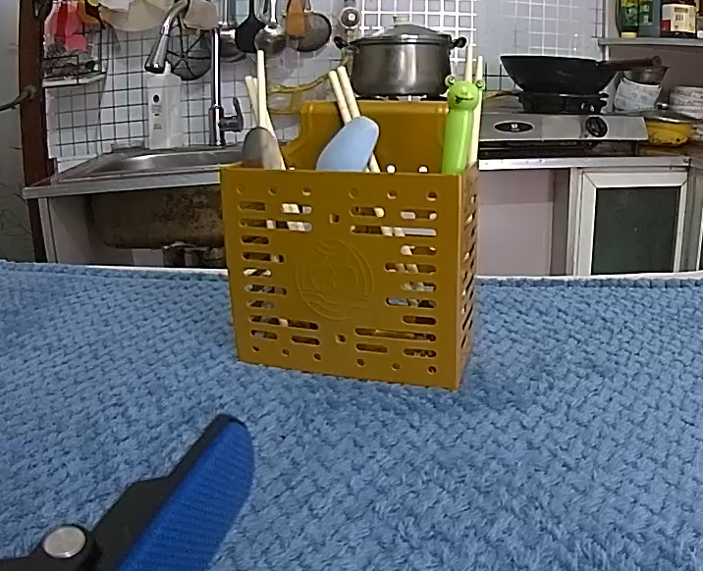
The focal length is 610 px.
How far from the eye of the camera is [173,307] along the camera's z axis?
501 millimetres

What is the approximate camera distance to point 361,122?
0.390 m

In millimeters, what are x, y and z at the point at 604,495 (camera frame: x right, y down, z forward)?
(112, 100, 250)

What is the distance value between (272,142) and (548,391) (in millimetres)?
248

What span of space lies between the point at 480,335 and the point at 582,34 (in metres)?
1.668

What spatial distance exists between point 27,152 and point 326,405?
5.696ft

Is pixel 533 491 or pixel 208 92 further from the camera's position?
pixel 208 92

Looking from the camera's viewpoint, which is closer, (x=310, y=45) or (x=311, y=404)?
(x=311, y=404)

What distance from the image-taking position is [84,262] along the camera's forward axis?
1.323 meters

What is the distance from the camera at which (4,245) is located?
178.9cm

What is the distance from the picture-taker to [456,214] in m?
0.327

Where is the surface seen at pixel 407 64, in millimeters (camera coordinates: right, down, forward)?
(117, -506, 1320)

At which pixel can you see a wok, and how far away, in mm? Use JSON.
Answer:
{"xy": [561, 73], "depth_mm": 1355}

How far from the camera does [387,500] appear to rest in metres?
0.267

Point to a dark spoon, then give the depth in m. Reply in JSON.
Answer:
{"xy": [263, 149], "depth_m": 0.410}

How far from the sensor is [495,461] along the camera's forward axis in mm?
286

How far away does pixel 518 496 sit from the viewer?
258 mm

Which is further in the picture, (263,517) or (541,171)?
(541,171)

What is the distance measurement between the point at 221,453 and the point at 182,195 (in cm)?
121.3
